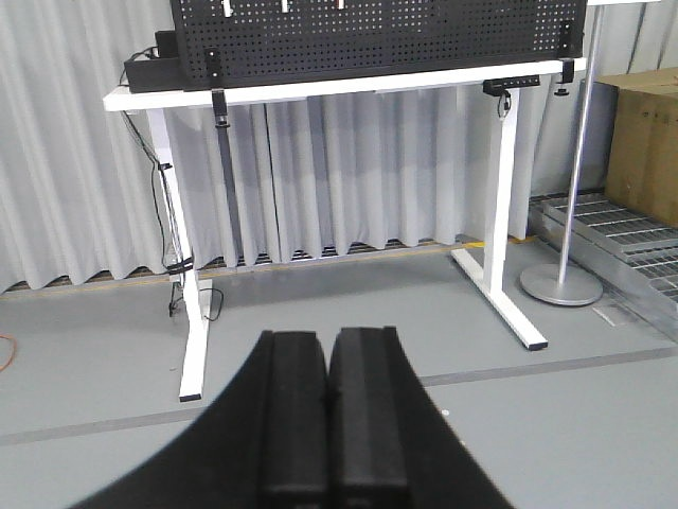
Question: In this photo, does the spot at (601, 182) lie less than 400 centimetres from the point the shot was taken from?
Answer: Yes.

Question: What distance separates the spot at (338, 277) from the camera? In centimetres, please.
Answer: 206.4 centimetres.

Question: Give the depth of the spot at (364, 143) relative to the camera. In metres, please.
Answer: 2.021 metres.

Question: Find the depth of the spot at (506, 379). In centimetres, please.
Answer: 146.4 centimetres.

